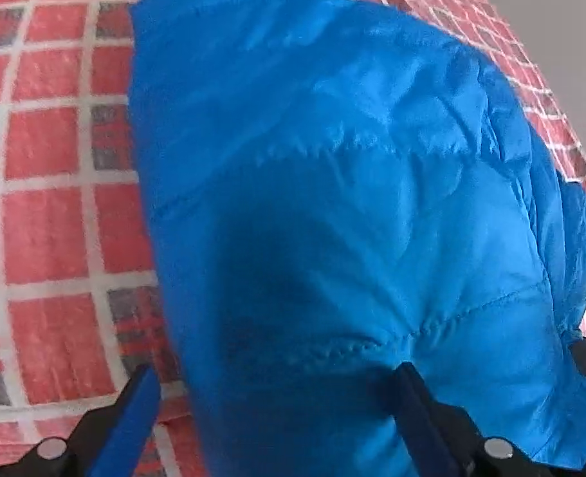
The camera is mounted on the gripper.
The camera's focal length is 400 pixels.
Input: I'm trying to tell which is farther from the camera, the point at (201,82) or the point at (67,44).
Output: point at (67,44)
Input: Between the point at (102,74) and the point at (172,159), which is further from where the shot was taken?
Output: point at (102,74)
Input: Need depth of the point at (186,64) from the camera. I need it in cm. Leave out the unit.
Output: 16.5
